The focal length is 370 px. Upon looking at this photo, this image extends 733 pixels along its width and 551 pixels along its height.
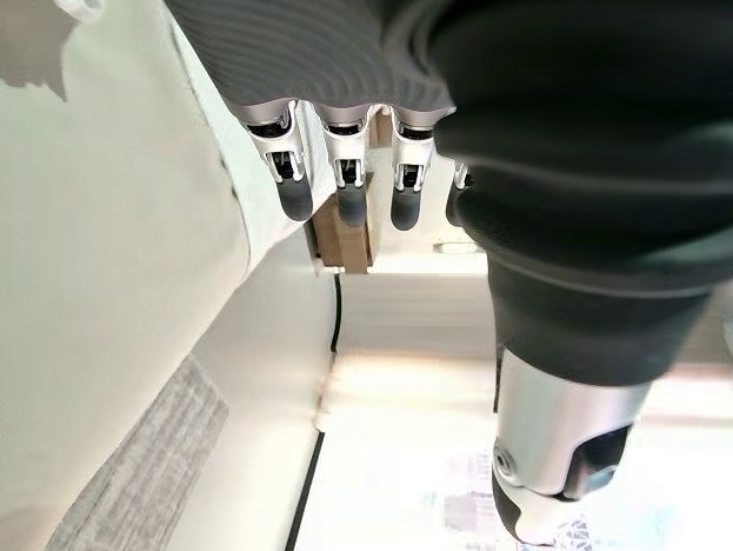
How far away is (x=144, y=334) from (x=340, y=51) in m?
0.41

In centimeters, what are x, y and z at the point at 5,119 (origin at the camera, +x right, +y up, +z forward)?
(-25.4, 10.9, 26.8)

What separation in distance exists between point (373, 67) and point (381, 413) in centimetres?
223.6

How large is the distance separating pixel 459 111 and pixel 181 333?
0.47 meters

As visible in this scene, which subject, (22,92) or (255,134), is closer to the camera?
(255,134)

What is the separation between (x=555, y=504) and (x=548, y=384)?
5.8 cm

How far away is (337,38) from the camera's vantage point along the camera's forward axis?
0.251ft

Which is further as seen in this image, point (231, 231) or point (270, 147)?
point (231, 231)

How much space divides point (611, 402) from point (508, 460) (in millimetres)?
44

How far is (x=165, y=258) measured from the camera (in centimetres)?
41.6

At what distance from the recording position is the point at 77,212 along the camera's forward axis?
0.32 meters

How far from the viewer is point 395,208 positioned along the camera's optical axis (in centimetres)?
19.3

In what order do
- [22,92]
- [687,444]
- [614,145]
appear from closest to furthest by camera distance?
[614,145] → [22,92] → [687,444]

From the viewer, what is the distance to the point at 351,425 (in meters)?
2.11

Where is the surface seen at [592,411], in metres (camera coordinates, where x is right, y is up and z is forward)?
(0.056, -0.034, 0.089)

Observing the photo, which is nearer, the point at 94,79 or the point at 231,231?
the point at 94,79

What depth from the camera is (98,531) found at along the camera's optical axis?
0.82 metres

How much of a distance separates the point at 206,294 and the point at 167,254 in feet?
0.30

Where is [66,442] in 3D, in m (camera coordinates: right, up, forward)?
(-0.264, -0.147, 0.320)

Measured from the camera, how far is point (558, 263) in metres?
0.07

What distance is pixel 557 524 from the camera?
0.13 m

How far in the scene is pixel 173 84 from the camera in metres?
0.42

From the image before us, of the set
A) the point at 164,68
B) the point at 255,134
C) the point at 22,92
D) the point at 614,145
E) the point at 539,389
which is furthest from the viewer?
the point at 164,68
